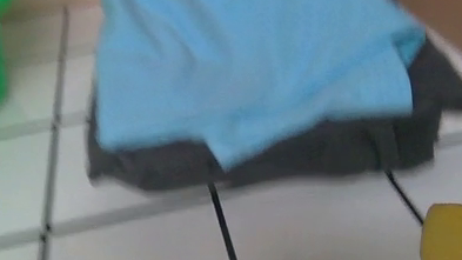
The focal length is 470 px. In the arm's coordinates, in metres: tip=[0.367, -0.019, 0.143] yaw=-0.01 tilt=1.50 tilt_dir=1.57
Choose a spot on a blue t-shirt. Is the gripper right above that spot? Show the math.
Blue t-shirt: pixel (240, 46)
Where the gripper would land: below the image
Gap right in the image ≈ 0.024 m
Gap up in the image ≈ 0.201 m
Image right, in the arm's axes = (cos(yaw), sin(yaw)) = (cos(-0.01), sin(-0.01)) = (1.000, -0.010)
Image up, in the arm's axes = (-sin(yaw), cos(yaw)) = (0.010, 1.000)
Move = gap right × image right + gap up × image up = 0.024 × (1.000, -0.010) + 0.201 × (0.010, 1.000) = (0.026, 0.201) m
Target = tip + move = (0.367, -0.019) + (0.026, 0.201) = (0.393, 0.182) m
Distance to move = √(0.026² + 0.201²) = 0.203 m
Lined up (within 0.02 m)? 0.203 ≥ 0.02, so no
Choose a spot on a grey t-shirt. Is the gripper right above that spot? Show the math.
Grey t-shirt: pixel (299, 152)
Where the gripper would land: below the image
Gap right in the image ≈ 0.048 m
Gap up in the image ≈ 0.135 m
Image right, in the arm's axes = (cos(yaw), sin(yaw)) = (cos(-0.01), sin(-0.01)) = (1.000, -0.010)
Image up, in the arm's axes = (-sin(yaw), cos(yaw)) = (0.010, 1.000)
Move = gap right × image right + gap up × image up = 0.048 × (1.000, -0.010) + 0.135 × (0.010, 1.000) = (0.049, 0.135) m
Target = tip + move = (0.367, -0.019) + (0.049, 0.135) = (0.416, 0.116) m
Distance to move = √(0.049² + 0.135²) = 0.144 m
Lined up (within 0.02 m)? 0.144 ≥ 0.02, so no
